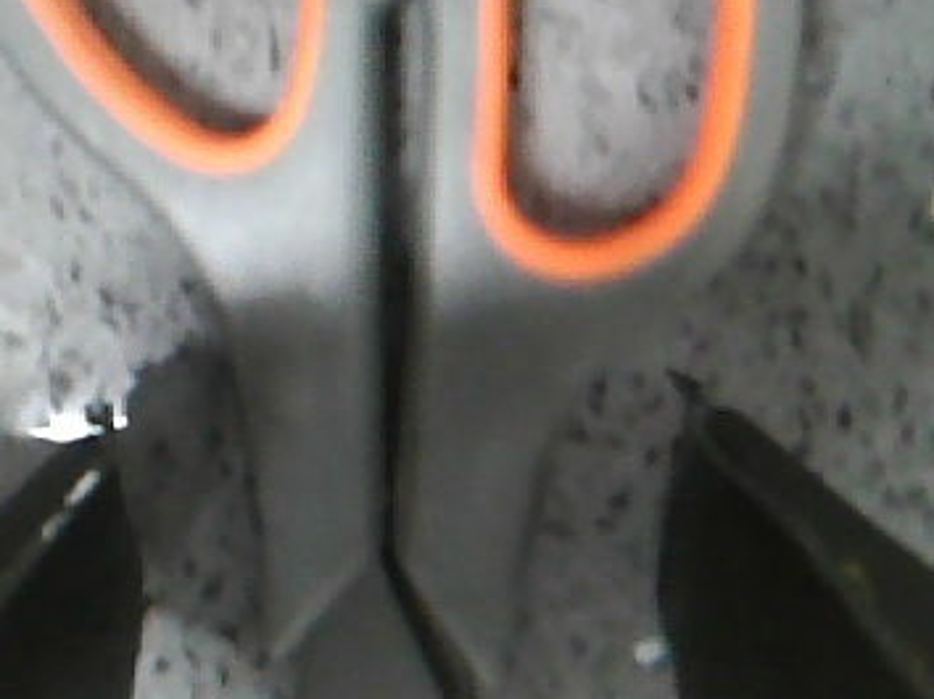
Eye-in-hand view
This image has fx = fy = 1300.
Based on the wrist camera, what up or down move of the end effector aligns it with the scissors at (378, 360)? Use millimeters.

Up 14 mm

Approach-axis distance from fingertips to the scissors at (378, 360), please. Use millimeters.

Approx. 5 mm

